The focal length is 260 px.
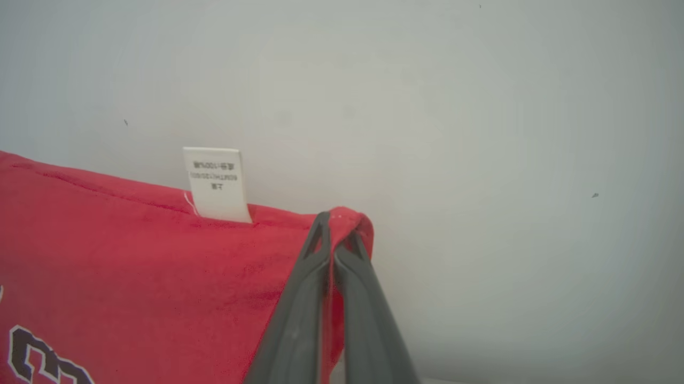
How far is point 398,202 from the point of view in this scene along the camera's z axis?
1.063 ft

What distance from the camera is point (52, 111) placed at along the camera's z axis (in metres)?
0.360

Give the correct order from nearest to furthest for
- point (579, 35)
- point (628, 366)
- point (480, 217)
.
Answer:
point (579, 35) < point (480, 217) < point (628, 366)

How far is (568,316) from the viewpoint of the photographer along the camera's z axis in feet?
1.130

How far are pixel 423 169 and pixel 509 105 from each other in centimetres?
10.5

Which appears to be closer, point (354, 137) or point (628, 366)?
point (354, 137)

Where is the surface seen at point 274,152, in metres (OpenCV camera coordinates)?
(-0.085, -0.075, 0.325)

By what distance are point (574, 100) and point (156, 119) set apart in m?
0.480

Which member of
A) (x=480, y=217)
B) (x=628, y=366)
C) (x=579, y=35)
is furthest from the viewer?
(x=628, y=366)

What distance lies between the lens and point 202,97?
31.3cm

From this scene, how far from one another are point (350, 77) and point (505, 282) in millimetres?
322

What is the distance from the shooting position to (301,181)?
1.100 feet

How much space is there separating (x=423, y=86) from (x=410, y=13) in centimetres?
6.7

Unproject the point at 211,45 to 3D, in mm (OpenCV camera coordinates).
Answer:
(-147, -187, 285)

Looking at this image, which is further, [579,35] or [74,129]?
[74,129]

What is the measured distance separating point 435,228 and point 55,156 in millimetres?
587

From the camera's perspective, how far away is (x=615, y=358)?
1.173ft

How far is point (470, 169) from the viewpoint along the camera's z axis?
29.3cm

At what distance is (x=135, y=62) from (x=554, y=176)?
50.7 cm

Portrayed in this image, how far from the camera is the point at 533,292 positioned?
1.115 ft

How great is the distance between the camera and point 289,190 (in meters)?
0.342

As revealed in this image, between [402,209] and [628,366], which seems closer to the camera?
[402,209]

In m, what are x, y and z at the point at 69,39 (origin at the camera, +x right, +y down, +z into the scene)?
(-0.352, -0.222, 0.310)
